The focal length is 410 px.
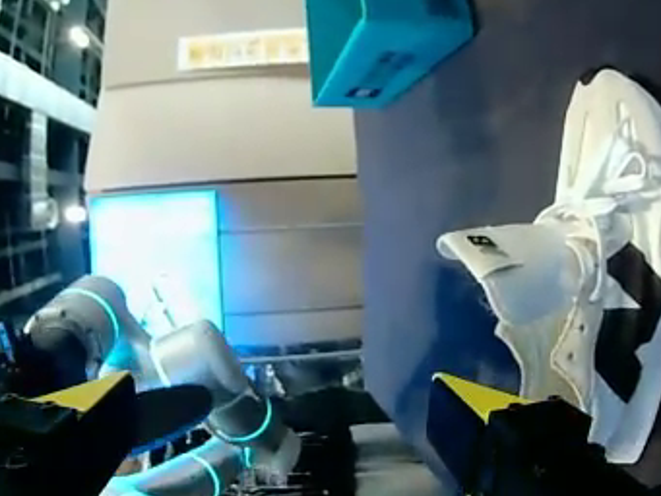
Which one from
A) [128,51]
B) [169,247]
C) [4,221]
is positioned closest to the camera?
[169,247]

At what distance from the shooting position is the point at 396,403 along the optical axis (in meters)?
0.809

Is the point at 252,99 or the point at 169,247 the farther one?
the point at 252,99

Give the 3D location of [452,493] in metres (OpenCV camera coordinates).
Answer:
(0.197, 0.375, 0.529)

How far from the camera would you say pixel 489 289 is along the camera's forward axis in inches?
7.27

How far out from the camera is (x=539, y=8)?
0.302 metres

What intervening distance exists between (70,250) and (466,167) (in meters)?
7.058

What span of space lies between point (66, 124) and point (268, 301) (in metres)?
5.573

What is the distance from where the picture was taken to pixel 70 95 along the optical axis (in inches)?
200.65

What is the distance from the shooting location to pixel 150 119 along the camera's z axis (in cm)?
195.6

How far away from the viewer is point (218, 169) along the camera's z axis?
6.383 feet

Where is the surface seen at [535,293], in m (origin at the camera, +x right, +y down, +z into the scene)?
(0.106, 0.024, 0.190)

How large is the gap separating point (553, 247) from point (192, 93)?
2.196 m

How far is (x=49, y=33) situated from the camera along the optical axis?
4935 millimetres

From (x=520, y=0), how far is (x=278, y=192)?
172.7 cm

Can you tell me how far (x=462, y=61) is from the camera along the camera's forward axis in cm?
46.0

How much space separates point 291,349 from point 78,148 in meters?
5.794

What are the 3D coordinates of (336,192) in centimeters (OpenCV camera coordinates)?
(3.1, -27.9, 206.2)

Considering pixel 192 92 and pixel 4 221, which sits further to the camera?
pixel 4 221

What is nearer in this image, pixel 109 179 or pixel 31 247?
pixel 109 179

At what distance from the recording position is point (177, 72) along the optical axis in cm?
202.6

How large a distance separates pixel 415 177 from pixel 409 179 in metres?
0.027

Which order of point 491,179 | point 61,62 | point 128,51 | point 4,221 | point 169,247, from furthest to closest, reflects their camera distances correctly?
1. point 61,62
2. point 4,221
3. point 128,51
4. point 169,247
5. point 491,179
